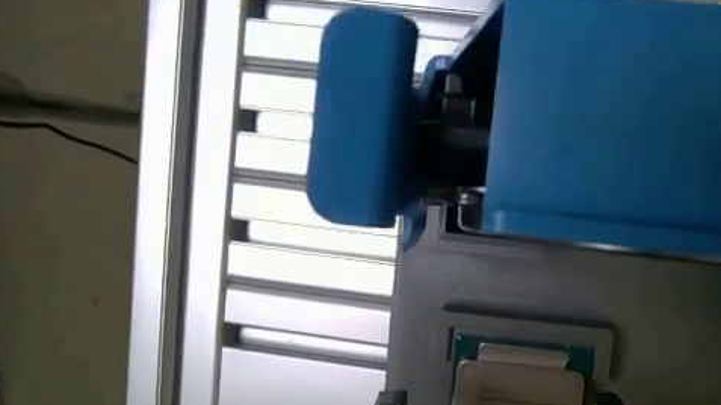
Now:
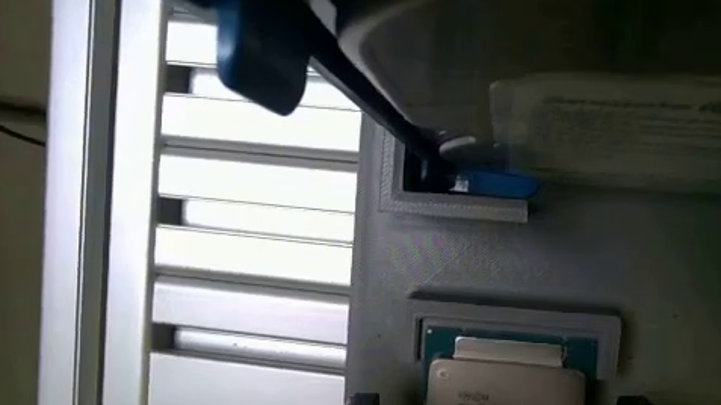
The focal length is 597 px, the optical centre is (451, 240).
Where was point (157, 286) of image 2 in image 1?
[229, 292]
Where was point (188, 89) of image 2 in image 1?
[255, 130]
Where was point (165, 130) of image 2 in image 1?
[238, 163]
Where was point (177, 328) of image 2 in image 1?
[243, 327]
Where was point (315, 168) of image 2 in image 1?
hidden
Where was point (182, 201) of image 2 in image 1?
[248, 222]
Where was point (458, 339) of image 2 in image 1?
[482, 345]
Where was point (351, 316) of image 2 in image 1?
[392, 322]
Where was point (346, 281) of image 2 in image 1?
[389, 293]
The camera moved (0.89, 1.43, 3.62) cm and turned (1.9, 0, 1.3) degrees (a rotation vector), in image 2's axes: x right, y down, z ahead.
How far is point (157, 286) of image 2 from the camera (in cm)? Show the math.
In image 1: (229, 292)
Lens distortion: small
With the camera's turn undone = (229, 292) rotated by (-1.9, 0, -1.3) degrees = (230, 317)
Shift in x = 230 - 157 = 73 px
Pixels from centre = 230 - 451 = -221 px
Depth = (focal length * move right - pixels from centre * move ahead) / shift = (597 * 0.89 - (-221) * 3.62) / 73 = (531.33 - (-800.02)) / 73 = 1331.35 / 73 = 18.2 cm
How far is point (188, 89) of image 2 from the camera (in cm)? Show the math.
In image 1: (255, 130)
Lens distortion: small
With the camera's turn undone = (255, 130) rotated by (-1.9, 0, -1.3) degrees = (254, 155)
Shift in x = 254 - 188 = 66 px
Pixels from centre = 254 - 451 = -197 px
Depth = (focal length * move right - pixels from centre * move ahead) / shift = (597 * 0.89 - (-197) * 3.62) / 66 = (531.33 - (-713.14)) / 66 = 1244.47 / 66 = 18.9 cm
